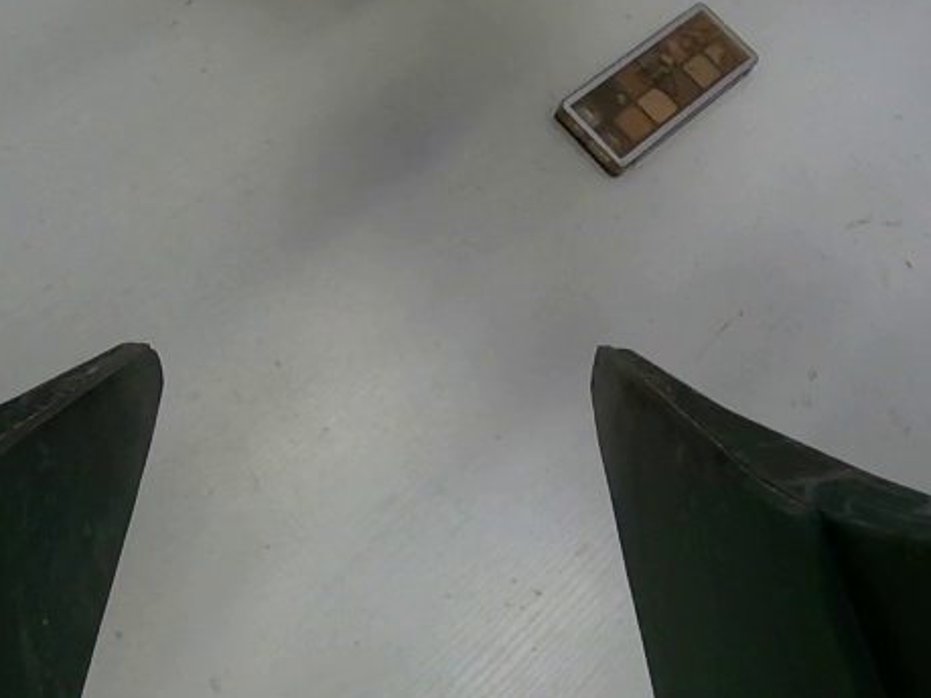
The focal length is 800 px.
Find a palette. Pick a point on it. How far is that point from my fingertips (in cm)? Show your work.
Where the fingertips would meet: pixel (371, 365), depth ≈ 14.9 cm
Palette: pixel (674, 76), depth ≈ 46.4 cm
Forward = object depth - fingertip depth = 46.4 - 14.9 = 31.5 cm
Right of the fingertips ≈ 16.6 cm
Down from the fingertips ≈ -13.3 cm
Straight-line distance = sqrt(forward^2 + right^2 + down^2) = sqrt(31.5^2 + 16.6^2 + (-13.3)^2) = 38.0 cm
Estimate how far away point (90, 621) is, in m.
0.12
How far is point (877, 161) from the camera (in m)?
0.48
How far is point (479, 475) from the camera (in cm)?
37.4
